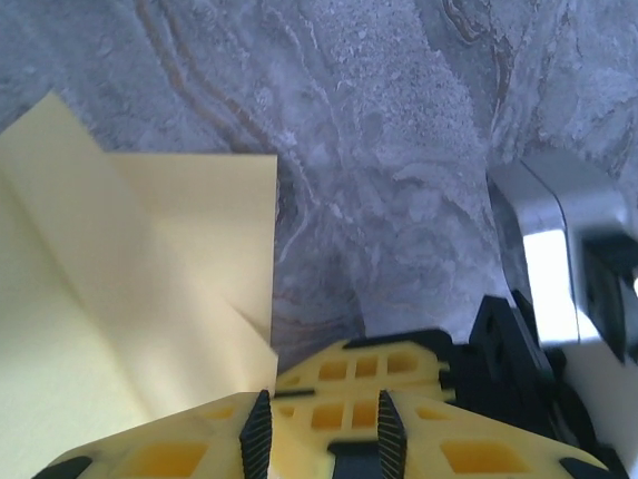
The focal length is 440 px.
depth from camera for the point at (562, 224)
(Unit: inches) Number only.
4.0
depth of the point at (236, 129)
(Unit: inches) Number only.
5.1
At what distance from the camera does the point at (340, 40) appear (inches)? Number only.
5.9
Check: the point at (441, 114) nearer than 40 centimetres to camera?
yes
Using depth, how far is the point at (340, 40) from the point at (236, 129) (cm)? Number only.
5.1
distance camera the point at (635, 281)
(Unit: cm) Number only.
8.8
